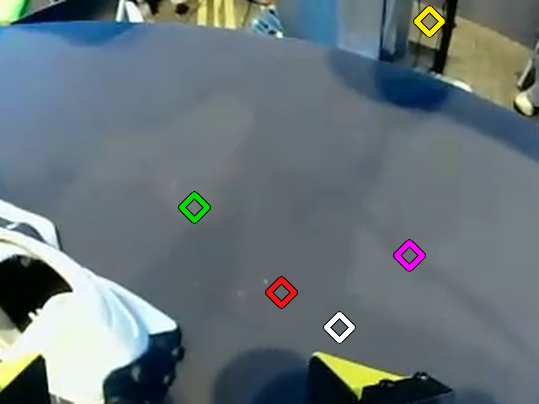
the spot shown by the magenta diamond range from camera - 0.259 m
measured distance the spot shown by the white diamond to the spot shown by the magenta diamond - 0.076 m
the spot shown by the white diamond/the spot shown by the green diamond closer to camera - The spot shown by the white diamond
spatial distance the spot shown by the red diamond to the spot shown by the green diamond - 0.101 m
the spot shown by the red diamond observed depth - 0.250 m
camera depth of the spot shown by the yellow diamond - 1.666 m
